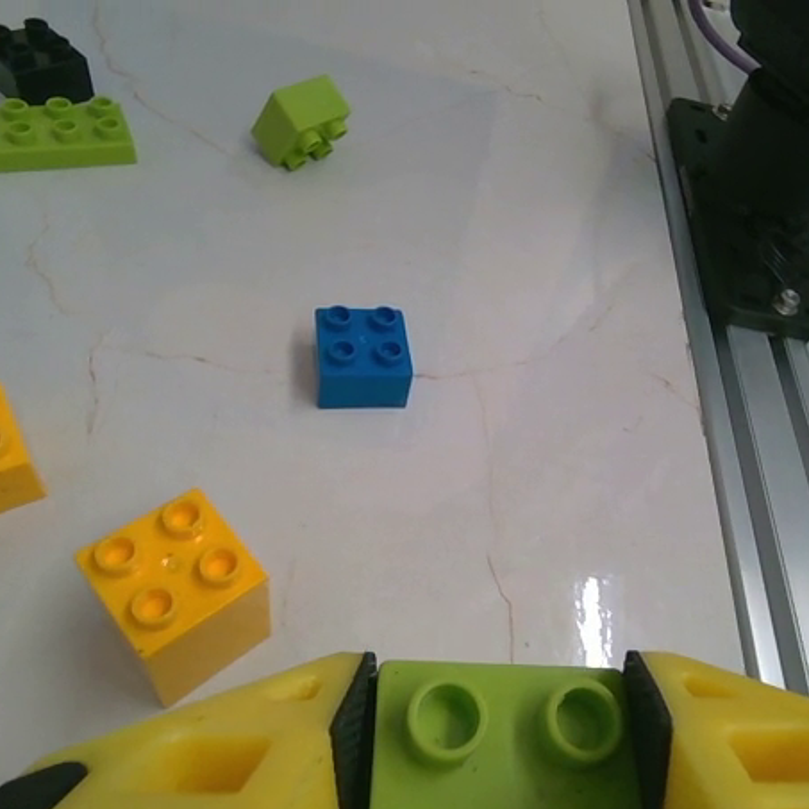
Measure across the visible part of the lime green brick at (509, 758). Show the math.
Actual size ≈ 3.0 cm
Edges: (374, 758), (634, 758)
Size in pixels = 634 - 374 = 260 px
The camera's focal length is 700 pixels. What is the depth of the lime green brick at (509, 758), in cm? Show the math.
Distance from the camera = focal length · actual size / size in pixels = 700 · 3.0 / 260 = 8.1 cm
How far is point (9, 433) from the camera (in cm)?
19.4
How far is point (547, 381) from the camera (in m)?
0.282
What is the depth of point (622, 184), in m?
0.384
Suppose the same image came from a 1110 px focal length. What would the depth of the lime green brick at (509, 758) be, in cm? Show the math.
Distance from the camera = focal length · actual size / size in pixels = 1110 · 3.0 / 260 = 12.8 cm
